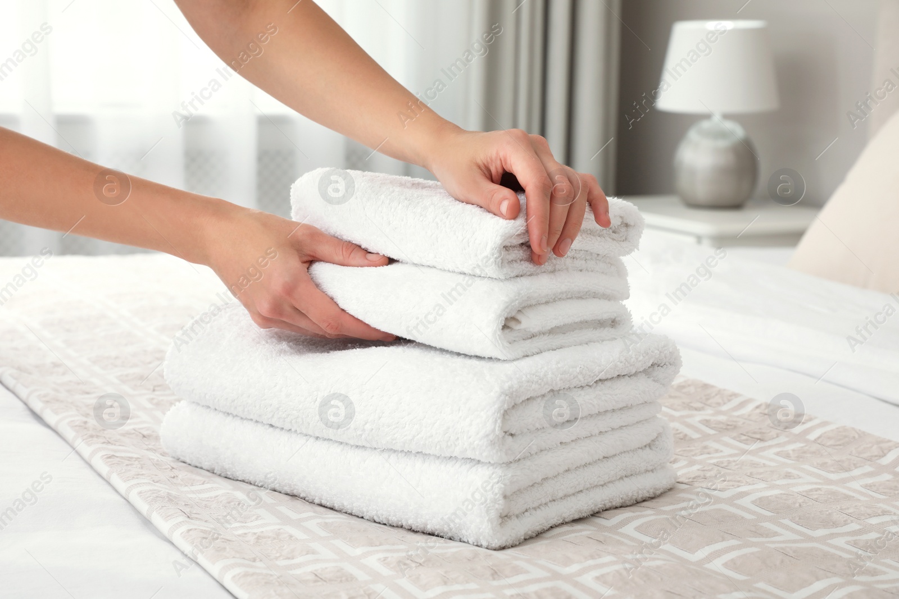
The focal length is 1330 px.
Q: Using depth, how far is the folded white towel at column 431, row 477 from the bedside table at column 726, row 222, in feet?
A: Best guess: 6ft.
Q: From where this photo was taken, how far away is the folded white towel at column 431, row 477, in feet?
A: It's roughly 3ft from the lens.
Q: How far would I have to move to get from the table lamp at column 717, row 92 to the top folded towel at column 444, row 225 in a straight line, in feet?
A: It comes to 6ft.
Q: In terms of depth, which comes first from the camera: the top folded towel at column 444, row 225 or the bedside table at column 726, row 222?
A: Looks like the top folded towel.
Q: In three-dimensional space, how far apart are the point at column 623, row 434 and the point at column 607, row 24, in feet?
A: approx 8ft
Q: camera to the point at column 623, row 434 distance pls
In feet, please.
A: Estimated at 3ft.
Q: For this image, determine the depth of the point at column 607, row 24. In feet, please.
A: 11ft, roughly.
